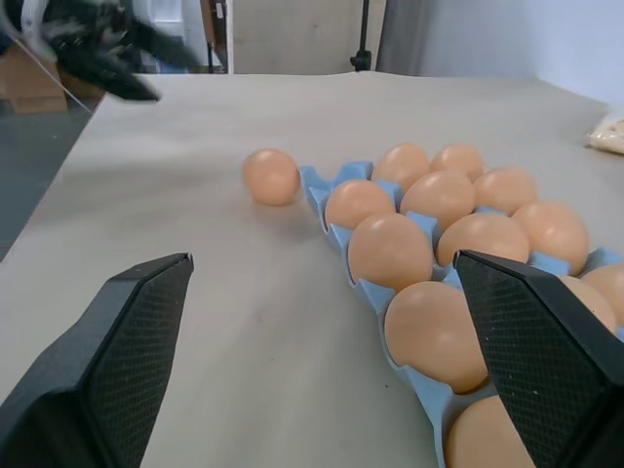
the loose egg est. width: 4.3cm
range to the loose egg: 28.3cm
